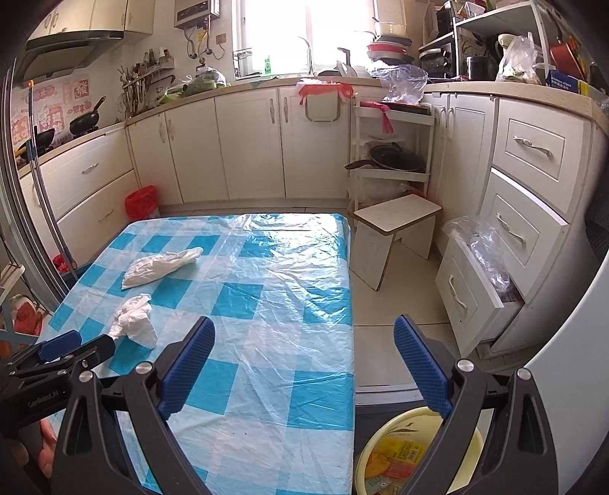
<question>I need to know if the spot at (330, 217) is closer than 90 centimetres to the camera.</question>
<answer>Yes.</answer>
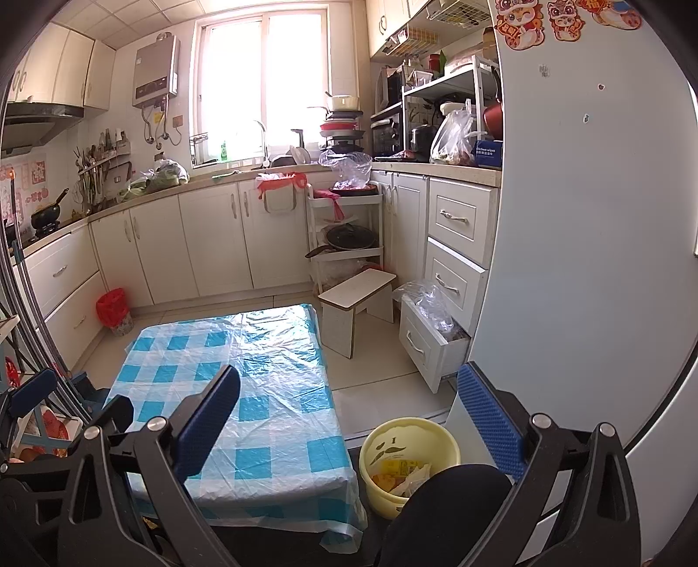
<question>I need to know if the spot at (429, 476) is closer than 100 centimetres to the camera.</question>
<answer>Yes.</answer>
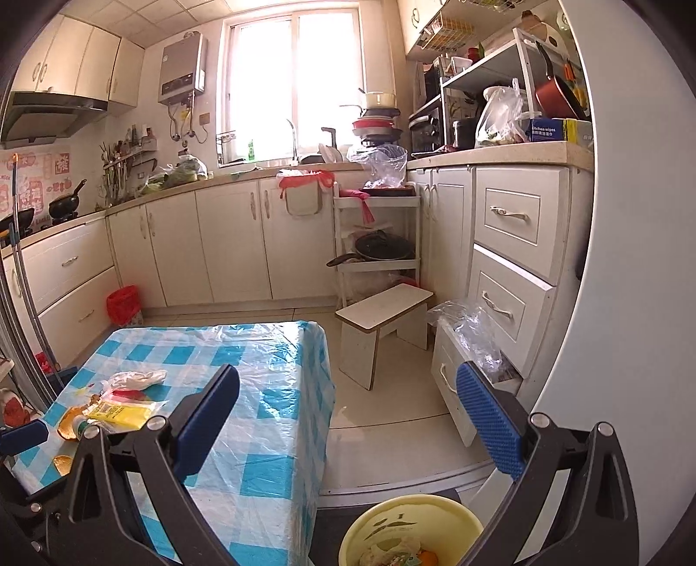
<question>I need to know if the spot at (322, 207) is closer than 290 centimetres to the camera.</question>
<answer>Yes.</answer>
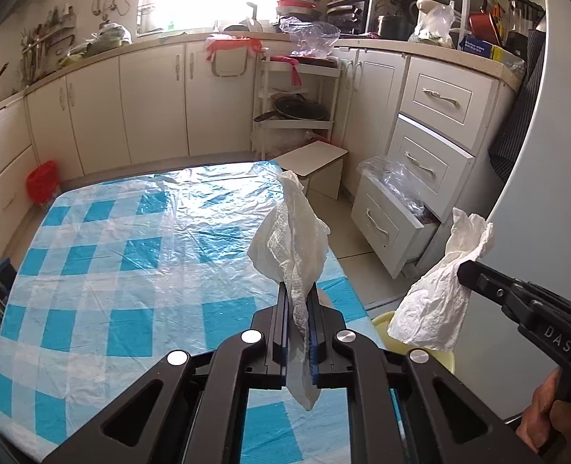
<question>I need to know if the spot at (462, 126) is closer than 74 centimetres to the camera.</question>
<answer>Yes.</answer>
